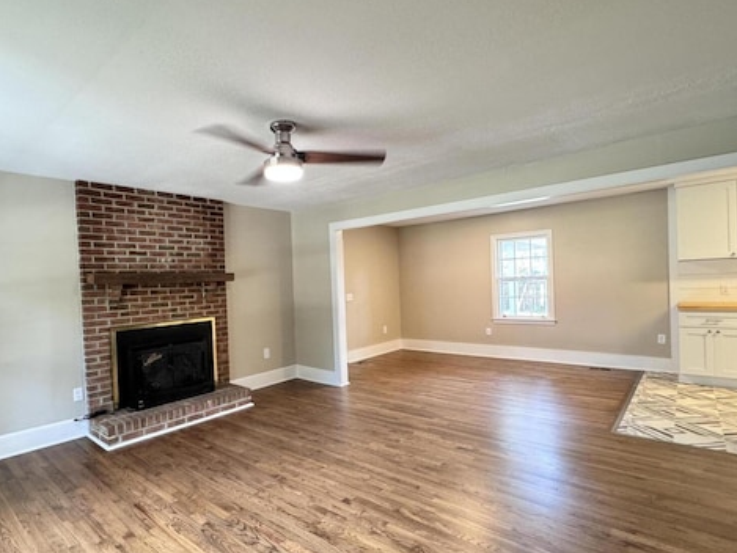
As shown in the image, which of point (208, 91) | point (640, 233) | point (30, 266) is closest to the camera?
point (208, 91)

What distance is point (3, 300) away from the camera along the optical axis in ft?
10.5

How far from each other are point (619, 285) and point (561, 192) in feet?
9.65

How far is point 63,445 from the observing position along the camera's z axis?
11.1 feet

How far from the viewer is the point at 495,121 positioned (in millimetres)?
2906

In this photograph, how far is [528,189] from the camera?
4.01 meters

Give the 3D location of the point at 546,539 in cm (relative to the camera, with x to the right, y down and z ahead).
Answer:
(93, 141, 223)

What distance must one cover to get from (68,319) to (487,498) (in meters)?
3.92

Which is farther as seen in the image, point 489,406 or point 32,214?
point 489,406

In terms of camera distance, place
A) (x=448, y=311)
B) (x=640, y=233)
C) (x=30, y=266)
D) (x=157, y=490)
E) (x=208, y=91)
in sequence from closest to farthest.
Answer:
(x=208, y=91) < (x=157, y=490) < (x=30, y=266) < (x=640, y=233) < (x=448, y=311)

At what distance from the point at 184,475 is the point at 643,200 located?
6.38 m

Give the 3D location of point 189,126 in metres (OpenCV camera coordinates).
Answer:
(-1.18, -0.97, 2.56)

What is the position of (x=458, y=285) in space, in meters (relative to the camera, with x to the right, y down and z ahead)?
(1.52, 0.17, 7.42)

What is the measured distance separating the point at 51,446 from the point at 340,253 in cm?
379

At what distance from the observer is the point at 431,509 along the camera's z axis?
2.48 meters

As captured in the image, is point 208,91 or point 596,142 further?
point 596,142

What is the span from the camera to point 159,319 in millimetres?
4288

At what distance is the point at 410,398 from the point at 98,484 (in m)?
3.27

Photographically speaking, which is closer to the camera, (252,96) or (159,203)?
(252,96)

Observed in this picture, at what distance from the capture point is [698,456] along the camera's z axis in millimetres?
3293

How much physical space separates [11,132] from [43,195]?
4.03 feet

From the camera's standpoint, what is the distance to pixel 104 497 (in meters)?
2.54

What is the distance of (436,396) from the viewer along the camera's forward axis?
4.89 meters
